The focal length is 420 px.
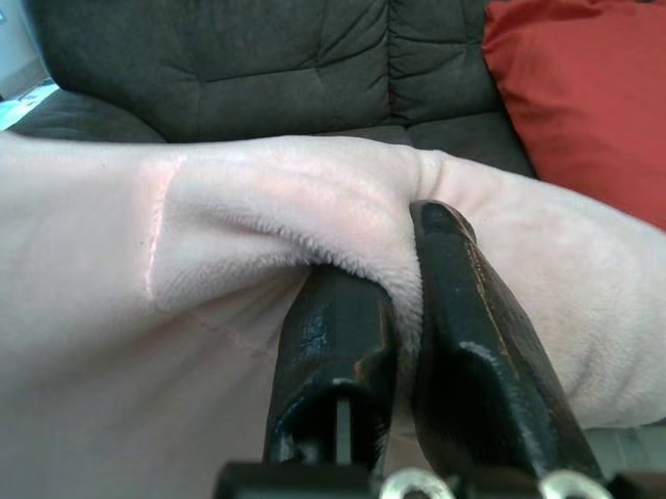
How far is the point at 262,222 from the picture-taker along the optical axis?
0.065 m

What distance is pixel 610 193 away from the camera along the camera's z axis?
18.52 inches

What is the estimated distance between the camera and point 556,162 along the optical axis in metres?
0.561

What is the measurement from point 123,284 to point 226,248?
21mm

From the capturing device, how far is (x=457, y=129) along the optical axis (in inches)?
30.99

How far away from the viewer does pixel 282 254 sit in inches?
2.55

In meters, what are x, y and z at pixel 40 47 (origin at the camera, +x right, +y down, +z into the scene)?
(-0.546, -0.356, 0.790)

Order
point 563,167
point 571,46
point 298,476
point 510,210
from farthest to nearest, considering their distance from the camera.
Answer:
point 571,46 > point 563,167 > point 510,210 > point 298,476

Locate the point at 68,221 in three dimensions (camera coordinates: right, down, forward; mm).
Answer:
(-49, -3, 77)

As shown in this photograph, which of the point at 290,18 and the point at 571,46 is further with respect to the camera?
the point at 290,18

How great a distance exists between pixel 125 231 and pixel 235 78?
0.783 meters

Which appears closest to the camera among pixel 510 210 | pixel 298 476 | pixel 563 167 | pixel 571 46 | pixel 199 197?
pixel 298 476

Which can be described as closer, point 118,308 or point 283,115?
point 118,308

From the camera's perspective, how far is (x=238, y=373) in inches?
3.35

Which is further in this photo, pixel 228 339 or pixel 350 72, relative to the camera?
pixel 350 72

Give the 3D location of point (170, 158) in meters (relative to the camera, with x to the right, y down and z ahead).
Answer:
(-0.030, -0.015, 0.078)

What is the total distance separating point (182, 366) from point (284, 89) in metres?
0.778

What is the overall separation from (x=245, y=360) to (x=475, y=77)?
0.837 metres

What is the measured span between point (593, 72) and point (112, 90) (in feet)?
2.648

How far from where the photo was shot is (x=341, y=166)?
3.06 inches

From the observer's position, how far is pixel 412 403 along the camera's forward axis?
0.067m

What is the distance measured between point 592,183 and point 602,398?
499 millimetres

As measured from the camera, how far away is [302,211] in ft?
0.211
